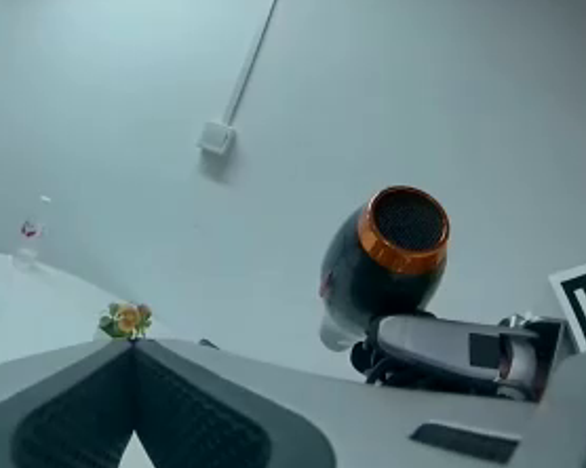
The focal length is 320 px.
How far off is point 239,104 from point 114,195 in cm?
51.7

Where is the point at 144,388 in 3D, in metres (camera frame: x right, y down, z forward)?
(-0.044, 0.053, 0.094)

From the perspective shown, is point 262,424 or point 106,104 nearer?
point 262,424

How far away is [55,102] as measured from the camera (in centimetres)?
97.9

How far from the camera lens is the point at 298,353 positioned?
2.918 ft

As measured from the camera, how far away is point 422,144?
87.8 cm

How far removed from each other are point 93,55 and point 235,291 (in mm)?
1064

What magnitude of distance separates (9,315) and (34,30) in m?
1.47

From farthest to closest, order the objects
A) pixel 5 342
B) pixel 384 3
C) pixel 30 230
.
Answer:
pixel 384 3
pixel 30 230
pixel 5 342

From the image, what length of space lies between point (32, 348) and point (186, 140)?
2.392ft

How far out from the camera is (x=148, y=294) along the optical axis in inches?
36.64

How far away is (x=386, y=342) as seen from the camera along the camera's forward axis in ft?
0.80

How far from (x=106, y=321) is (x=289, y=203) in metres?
0.56

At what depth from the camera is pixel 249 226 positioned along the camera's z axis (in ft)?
2.98

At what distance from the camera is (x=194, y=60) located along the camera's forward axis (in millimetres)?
929

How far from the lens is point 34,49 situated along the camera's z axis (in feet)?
3.27

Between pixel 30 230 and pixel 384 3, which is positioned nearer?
pixel 30 230

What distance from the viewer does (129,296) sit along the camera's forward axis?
93.6 cm

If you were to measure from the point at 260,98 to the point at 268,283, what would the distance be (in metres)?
0.53

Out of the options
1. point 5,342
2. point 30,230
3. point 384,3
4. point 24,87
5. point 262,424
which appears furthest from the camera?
point 24,87

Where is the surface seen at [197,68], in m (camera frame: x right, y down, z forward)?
(-0.277, -0.541, 0.928)

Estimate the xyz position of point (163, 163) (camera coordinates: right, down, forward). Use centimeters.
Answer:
(-39.6, -22.2, 93.5)

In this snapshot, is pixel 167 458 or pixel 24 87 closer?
pixel 167 458
